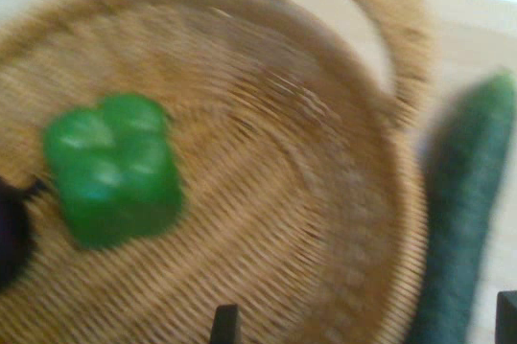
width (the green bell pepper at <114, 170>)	2.3 inches
